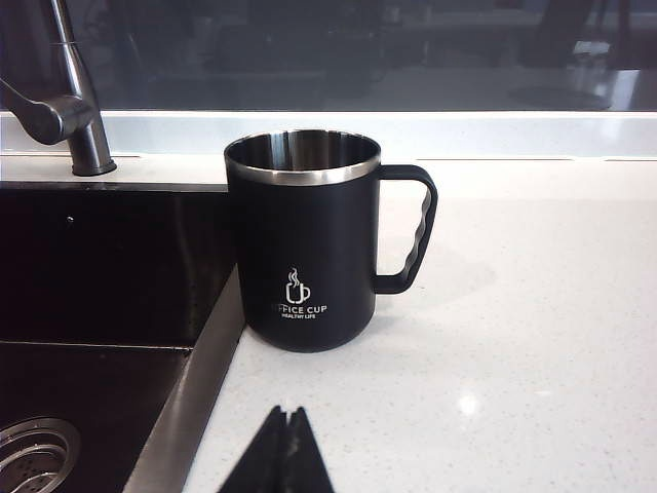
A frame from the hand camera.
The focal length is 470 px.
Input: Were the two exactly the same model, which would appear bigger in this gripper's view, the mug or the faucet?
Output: The mug.
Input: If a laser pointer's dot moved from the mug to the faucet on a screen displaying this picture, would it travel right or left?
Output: Left.
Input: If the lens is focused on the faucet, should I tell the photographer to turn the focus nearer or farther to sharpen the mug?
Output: Nearer.
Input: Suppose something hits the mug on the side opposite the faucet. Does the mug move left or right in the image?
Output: Left.
